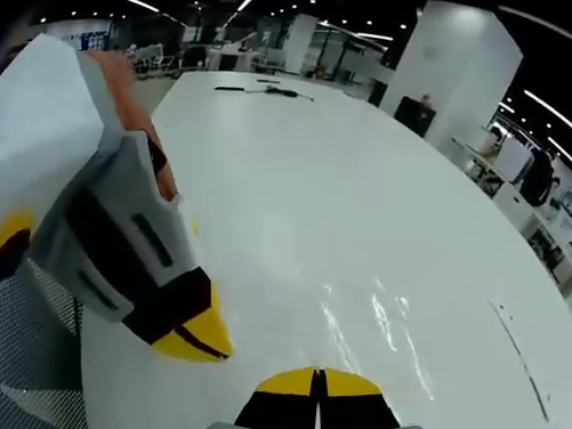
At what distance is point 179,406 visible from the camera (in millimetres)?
132

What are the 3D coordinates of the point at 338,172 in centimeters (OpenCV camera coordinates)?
(10.4, -8.6, 47.2)

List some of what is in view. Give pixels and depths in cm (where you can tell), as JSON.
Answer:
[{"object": "clear zip bag", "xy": [379, 318]}, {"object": "white table", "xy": [293, 187], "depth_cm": 39.2}, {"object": "white pillar", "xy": [453, 62]}]

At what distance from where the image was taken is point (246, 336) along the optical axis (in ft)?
0.643

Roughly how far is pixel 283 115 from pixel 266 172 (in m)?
0.352

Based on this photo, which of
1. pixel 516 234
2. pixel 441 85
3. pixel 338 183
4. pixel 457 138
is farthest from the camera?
pixel 457 138

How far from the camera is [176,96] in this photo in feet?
2.248

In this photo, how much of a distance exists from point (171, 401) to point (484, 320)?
43.3cm

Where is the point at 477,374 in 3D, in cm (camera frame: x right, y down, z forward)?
(24.6, 20.3, 18.2)

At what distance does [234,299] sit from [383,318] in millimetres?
166

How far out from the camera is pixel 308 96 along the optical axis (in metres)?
0.998

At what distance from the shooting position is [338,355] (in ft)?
0.644

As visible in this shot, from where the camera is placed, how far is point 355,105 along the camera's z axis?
113.6 centimetres

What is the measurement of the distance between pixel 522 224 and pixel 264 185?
2.249m

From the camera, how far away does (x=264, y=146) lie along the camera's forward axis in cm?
48.5

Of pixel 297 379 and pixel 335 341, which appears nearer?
pixel 297 379

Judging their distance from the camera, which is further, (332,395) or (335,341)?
(335,341)

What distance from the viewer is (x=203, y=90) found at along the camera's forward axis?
2.533 feet
